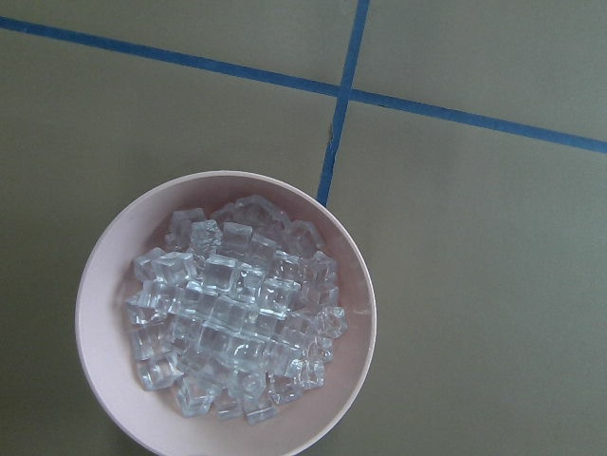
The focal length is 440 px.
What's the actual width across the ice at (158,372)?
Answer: 27 millimeters
